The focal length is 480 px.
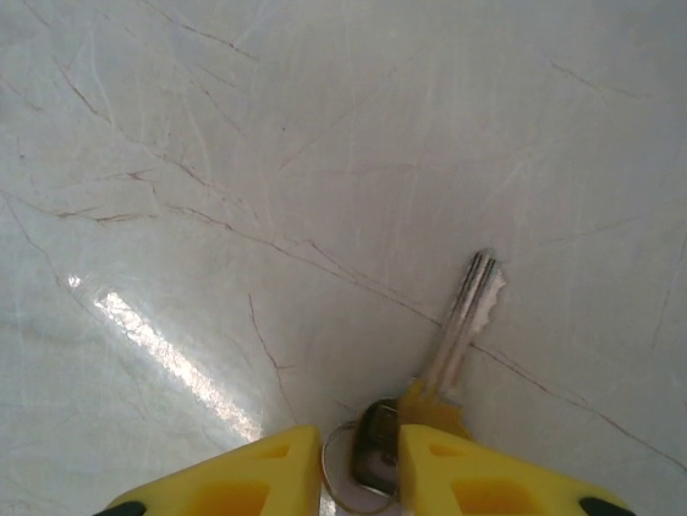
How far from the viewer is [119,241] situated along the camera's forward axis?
101 mm

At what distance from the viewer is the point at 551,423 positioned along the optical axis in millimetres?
93

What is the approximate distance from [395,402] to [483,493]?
3.0cm

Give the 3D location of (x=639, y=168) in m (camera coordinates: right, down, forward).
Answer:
(0.055, -0.017, 0.088)

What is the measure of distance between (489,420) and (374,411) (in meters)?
0.023

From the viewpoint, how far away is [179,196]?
98mm

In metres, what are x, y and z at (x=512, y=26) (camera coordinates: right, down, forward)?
(0.031, -0.043, 0.089)

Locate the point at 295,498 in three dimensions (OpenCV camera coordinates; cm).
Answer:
(-0.7, 3.3, 6.4)

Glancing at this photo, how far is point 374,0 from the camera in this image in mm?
91

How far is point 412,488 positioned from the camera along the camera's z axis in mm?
73

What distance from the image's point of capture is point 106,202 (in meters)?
0.101

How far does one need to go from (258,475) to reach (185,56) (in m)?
0.079

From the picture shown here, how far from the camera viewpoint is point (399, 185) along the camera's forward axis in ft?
0.305

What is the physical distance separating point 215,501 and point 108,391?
0.048 meters

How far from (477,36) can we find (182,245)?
2.77 inches

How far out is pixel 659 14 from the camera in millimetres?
86

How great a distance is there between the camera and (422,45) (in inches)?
3.57

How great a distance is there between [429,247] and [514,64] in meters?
0.037
